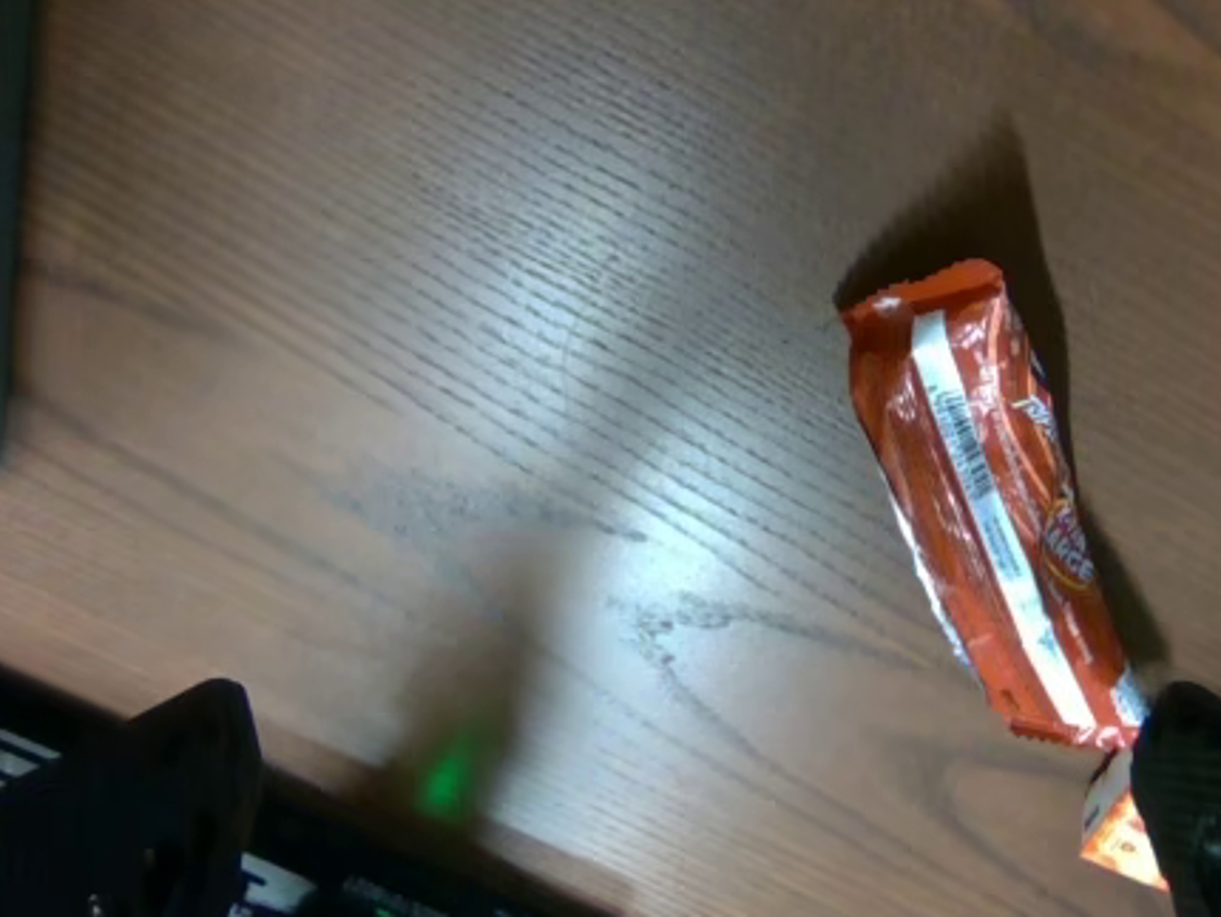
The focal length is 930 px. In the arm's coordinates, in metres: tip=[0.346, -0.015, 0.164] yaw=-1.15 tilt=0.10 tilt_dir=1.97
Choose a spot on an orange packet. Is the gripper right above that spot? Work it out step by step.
Orange packet: at (946, 379)
Going straight down, the gripper lands at: (756, 250)
Error right in the image ≈ 0.050 m
Error up in the image ≈ -0.022 m
Image right, in the arm's axes = (cos(yaw), sin(yaw)) = (cos(-1.15), sin(-1.15)) = (0.408, -0.913)
Image up, in the arm's axes = (-sin(yaw), cos(yaw)) = (0.913, 0.408)
Move = error right · image right + error up · image up = 0.050 · (0.408, -0.913) + (-0.022) · (0.913, 0.408) = (0.000, -0.055) m
Target = tip + move = (0.346, -0.015) + (0.000, -0.055) = (0.346, -0.070) m
Length of the move = √(0.000² + (-0.055)²) = 0.055 m
Lined up (within 0.02 m)? 0.055 ≥ 0.02, so no
